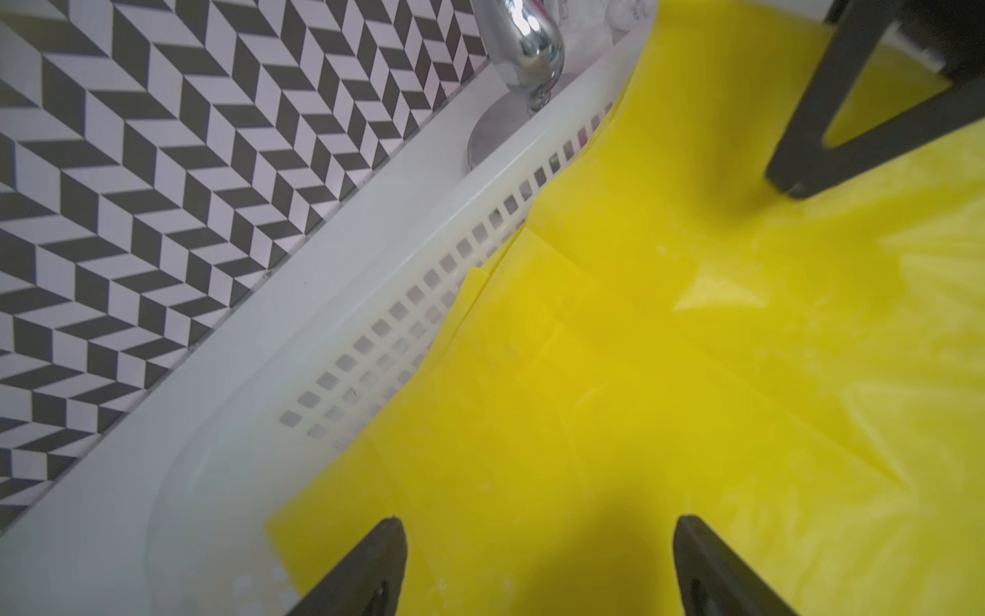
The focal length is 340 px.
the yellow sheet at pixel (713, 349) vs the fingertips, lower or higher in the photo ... higher
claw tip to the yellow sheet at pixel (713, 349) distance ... 97 mm
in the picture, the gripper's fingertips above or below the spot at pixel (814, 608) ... above
